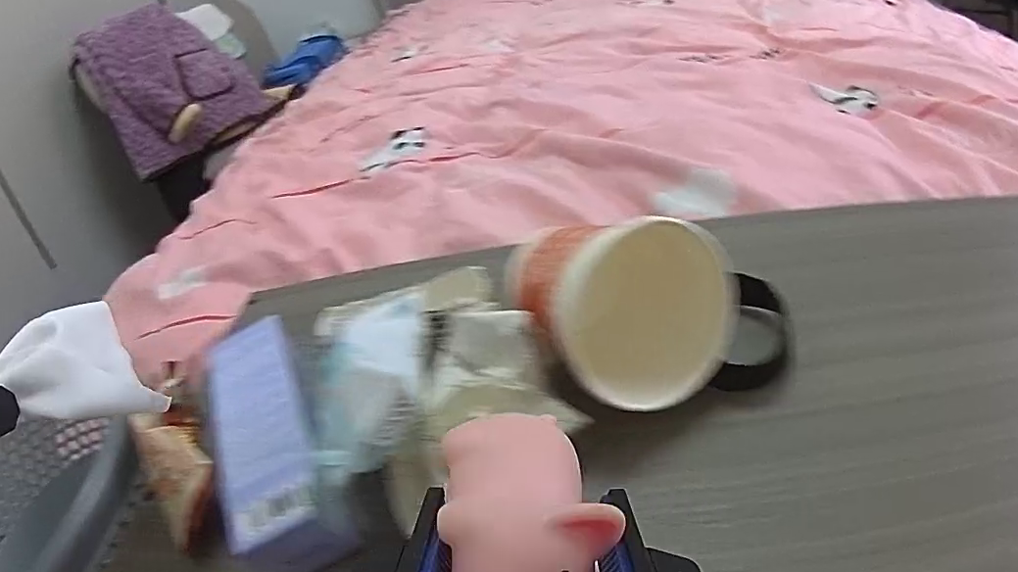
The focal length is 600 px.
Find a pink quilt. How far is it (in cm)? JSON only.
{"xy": [685, 81], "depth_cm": 68.3}
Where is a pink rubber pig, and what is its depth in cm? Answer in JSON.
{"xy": [516, 523], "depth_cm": 10.2}
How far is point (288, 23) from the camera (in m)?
2.166
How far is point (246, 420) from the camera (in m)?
0.254
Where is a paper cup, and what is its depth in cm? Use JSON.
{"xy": [636, 303], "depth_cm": 21.8}
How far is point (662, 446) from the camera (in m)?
0.235
